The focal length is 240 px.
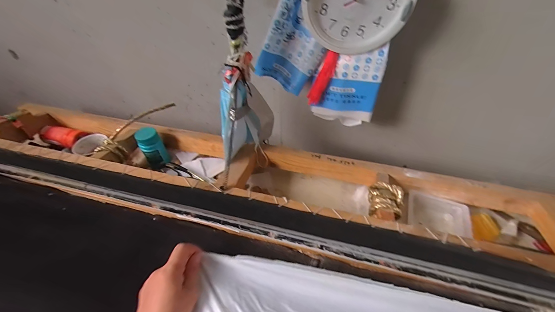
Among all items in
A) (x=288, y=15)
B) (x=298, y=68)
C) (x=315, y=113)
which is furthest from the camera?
(x=315, y=113)

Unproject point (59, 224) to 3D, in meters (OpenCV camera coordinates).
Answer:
(-0.500, 0.158, 0.558)

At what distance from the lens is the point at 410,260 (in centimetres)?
39.3

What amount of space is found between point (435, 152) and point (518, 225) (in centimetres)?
21.2

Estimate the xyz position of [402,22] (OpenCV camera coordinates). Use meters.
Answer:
(0.185, -0.198, 0.361)

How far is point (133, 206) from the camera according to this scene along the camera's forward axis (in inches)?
19.02

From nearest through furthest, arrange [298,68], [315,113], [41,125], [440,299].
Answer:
[440,299]
[298,68]
[315,113]
[41,125]

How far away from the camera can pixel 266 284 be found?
0.367 metres

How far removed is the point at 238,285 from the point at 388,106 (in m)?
0.490

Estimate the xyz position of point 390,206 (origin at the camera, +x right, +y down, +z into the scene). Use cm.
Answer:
(18.4, 8.2, 39.7)

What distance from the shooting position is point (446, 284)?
377mm

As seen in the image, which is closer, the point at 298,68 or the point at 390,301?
the point at 390,301

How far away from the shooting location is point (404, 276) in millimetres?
388

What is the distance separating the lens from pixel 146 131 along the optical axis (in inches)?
20.47

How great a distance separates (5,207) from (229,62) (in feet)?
1.959

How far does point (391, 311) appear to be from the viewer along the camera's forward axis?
0.341 metres

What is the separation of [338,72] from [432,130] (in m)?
0.321

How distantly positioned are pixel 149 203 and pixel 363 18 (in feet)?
1.663

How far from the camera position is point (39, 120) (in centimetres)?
59.6

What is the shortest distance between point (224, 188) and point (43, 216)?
47.0cm

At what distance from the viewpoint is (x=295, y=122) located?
639 mm
